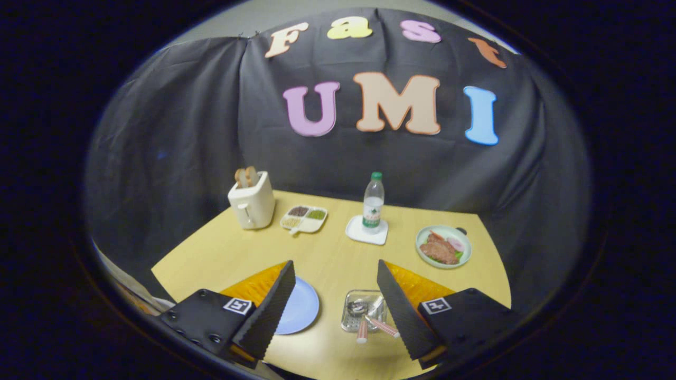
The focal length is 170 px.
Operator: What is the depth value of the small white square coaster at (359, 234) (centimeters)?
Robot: About 56.0 cm
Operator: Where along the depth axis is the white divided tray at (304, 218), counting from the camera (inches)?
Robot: About 24.7 in
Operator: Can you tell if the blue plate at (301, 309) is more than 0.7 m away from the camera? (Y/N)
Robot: N
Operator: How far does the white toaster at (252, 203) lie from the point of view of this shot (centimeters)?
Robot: About 52.9 cm
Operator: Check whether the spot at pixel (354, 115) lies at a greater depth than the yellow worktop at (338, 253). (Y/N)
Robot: Y
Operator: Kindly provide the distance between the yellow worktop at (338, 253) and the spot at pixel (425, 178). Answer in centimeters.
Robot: About 48.6 cm
